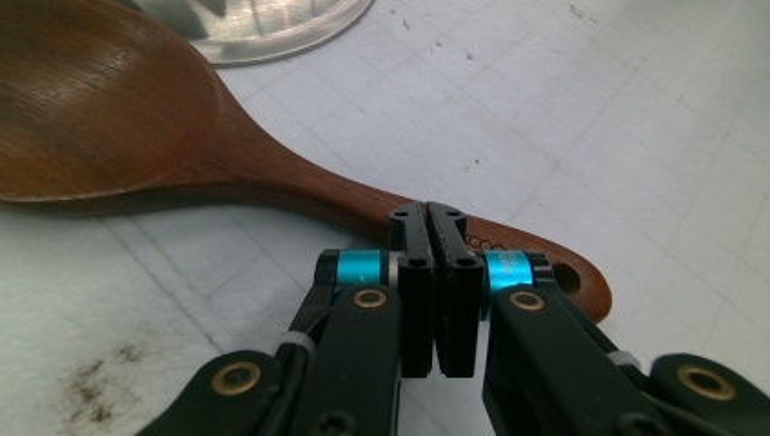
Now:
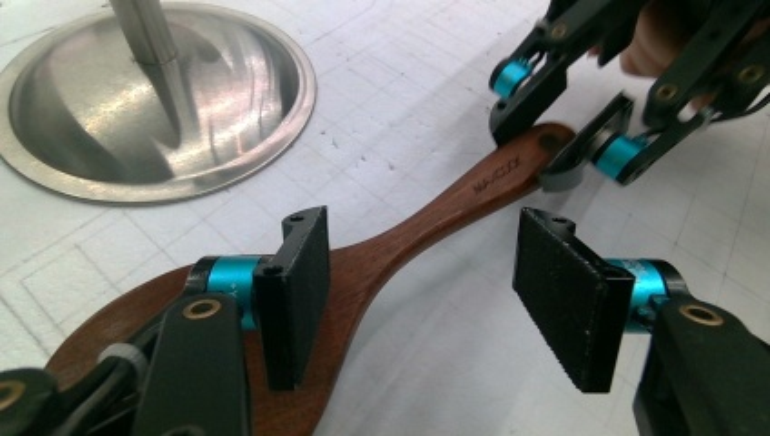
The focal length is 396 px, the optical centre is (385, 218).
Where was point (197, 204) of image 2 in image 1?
[253, 71]
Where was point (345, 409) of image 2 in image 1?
hidden
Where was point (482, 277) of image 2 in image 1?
[572, 180]
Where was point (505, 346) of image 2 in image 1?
[600, 252]
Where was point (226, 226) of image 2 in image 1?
[288, 98]
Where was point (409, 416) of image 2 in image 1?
hidden
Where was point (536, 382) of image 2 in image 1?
[633, 292]
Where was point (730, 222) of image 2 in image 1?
out of view
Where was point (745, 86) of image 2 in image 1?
out of view
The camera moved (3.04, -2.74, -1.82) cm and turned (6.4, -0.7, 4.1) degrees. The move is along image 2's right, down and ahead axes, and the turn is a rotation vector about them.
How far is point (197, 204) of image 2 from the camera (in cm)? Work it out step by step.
Same point in image 1: (253, 71)
Lens distortion: small
With the camera's turn undone = (253, 71) rotated by (-6.4, 0.7, -4.1) degrees = (254, 129)
Disparity in y = 129 − 204 = -75 px
Pixels from centre = 129 − 218 = -89 px
Depth = (focal length × move down − pixels from centre × move ahead) ÷ disparity = (396 × (-2.74) − (-89) × (-1.82)) ÷ (-75) = (-1085.04 − 161.98) ÷ (-75) = -1247.02 ÷ (-75) = 16.6 cm
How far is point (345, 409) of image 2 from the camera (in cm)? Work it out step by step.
Same point in image 1: hidden, so can't triangulate
Estimated depth ≈ 13.0 cm
